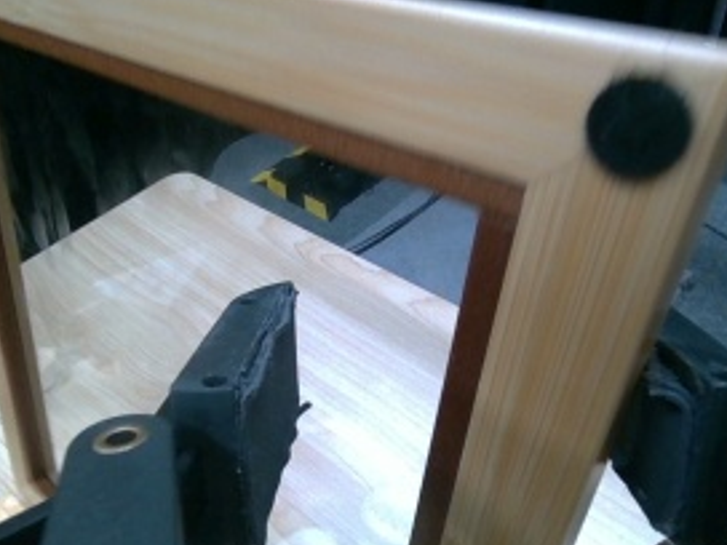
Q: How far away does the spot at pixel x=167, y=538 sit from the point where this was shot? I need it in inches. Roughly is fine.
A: 2 in
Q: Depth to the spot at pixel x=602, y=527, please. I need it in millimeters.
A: 289 mm
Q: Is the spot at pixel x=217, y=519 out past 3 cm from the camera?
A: yes
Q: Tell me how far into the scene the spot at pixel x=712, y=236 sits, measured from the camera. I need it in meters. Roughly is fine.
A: 1.31 m
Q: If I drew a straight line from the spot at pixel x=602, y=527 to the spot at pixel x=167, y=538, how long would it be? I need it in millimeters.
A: 295 mm
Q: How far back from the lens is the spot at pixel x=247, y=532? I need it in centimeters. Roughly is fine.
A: 7 cm
